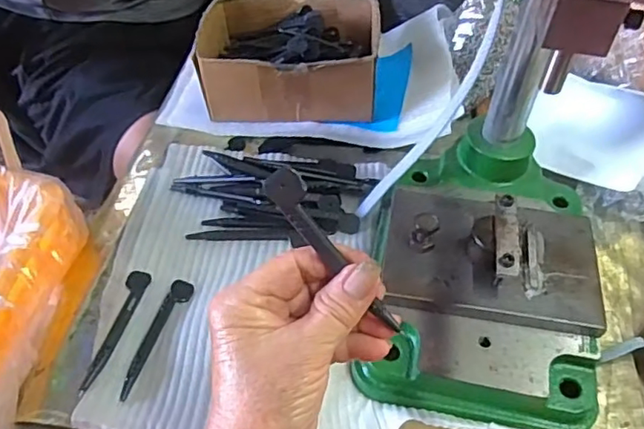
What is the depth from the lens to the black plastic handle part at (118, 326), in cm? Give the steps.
Edge pixels: (143, 271), (80, 391)
Actual size across the view: about 9.8 cm
Apparent size = sqrt((143 - 80)^2 + (391 - 271)^2) = 136 px
Focal length: about 570 px
Distance = focal length * actual size / apparent size = 570 * 9.8 / 136 = 41.1 cm
